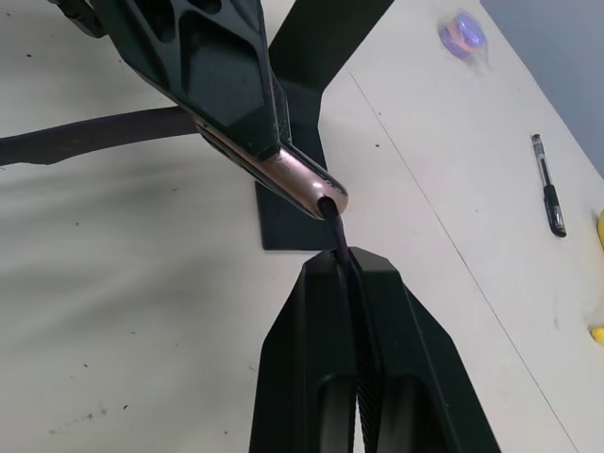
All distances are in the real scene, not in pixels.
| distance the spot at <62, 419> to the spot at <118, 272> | 5.8 centimeters |
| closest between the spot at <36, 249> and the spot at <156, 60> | the spot at <156, 60> |
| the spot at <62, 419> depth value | 13.3 centimeters |
